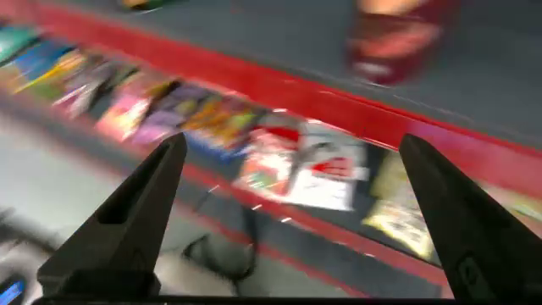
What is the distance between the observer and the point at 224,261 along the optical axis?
3.453 feet

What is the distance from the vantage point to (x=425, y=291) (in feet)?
2.780

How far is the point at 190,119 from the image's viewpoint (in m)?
0.723

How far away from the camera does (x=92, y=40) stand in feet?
1.149

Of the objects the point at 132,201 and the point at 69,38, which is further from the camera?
the point at 69,38

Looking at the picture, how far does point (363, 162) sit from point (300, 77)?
465 mm

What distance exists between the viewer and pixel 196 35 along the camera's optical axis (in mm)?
293

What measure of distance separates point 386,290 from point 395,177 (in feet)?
1.522

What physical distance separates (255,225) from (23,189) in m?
1.145

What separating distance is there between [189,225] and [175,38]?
0.959 meters

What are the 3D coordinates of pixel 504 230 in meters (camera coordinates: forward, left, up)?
(0.072, -0.062, -0.020)

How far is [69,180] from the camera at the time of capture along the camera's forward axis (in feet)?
4.268

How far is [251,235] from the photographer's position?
3.234ft

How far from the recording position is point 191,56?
0.290 m

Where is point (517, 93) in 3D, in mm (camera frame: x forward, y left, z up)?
(234, -214, 50)

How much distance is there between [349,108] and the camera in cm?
24.7

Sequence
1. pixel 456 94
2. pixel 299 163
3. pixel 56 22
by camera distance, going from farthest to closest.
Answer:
pixel 299 163
pixel 56 22
pixel 456 94

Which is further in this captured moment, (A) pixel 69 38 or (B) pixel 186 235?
(B) pixel 186 235

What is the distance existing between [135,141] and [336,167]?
523mm

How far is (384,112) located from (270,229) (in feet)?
2.680

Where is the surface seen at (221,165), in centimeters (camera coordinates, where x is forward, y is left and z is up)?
(68.1, 11.3, -3.3)

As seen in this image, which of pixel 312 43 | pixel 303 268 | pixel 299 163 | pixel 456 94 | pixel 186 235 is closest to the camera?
pixel 456 94

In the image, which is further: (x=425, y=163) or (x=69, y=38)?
(x=69, y=38)
